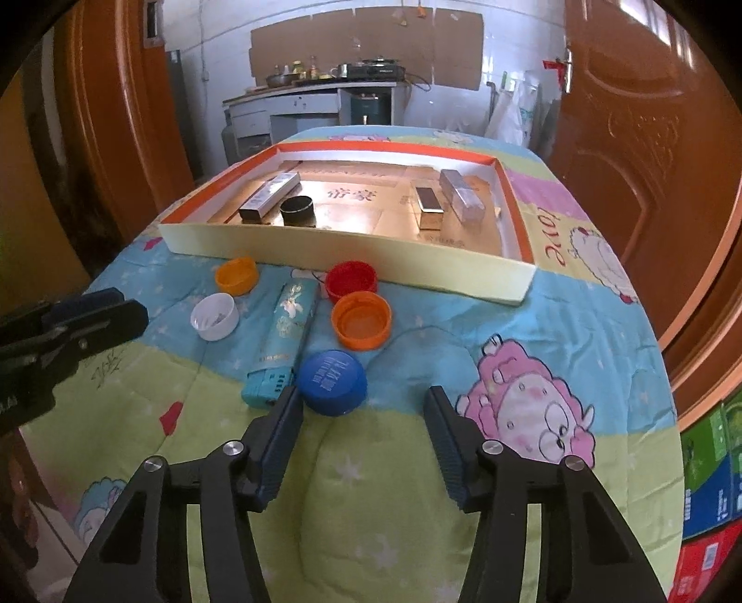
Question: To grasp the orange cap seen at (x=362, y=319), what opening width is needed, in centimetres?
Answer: Approximately 3.0 cm

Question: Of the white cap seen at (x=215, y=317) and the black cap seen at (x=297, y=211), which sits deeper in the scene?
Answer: The black cap

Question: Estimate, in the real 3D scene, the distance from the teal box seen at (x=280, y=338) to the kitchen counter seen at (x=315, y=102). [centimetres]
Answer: Approximately 179.5 cm

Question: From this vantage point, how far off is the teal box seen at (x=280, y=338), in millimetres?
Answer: Approximately 139 mm

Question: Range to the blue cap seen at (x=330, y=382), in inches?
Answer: Approximately 4.6 in

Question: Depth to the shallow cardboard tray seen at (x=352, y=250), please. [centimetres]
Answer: Approximately 16.8 cm

